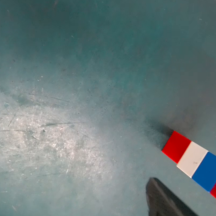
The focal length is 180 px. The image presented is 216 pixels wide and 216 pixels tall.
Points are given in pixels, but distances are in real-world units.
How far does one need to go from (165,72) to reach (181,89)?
0.03 meters

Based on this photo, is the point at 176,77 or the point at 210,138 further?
the point at 210,138

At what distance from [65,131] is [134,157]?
100 millimetres

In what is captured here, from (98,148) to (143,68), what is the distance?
4.05 inches

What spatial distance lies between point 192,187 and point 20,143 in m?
0.26

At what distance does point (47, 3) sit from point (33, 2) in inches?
0.52

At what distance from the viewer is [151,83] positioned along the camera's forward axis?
0.744ft

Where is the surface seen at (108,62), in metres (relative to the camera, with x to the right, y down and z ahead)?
(-0.001, -0.046, 0.195)

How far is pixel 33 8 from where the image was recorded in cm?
14.7

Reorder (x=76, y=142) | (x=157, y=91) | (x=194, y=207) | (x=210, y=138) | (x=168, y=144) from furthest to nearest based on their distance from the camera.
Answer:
1. (x=194, y=207)
2. (x=210, y=138)
3. (x=168, y=144)
4. (x=157, y=91)
5. (x=76, y=142)

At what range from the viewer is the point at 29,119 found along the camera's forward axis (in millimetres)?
176

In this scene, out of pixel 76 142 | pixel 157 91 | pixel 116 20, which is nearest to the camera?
pixel 116 20

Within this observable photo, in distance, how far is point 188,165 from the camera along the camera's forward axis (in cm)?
22.9

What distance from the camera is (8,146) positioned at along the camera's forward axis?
17.5 centimetres

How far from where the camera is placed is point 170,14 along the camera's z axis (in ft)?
0.69

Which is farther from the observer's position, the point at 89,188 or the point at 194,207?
the point at 194,207

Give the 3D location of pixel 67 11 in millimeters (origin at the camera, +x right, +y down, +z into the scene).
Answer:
(-39, -87, 161)

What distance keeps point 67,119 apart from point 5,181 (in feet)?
0.31

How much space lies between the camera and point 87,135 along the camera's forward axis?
21.1 centimetres

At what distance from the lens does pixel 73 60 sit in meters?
0.18

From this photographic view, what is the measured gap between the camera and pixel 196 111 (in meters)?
0.27

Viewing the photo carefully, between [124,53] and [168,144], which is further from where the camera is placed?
[168,144]

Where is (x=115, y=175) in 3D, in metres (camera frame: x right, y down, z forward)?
(0.006, 0.080, 0.246)
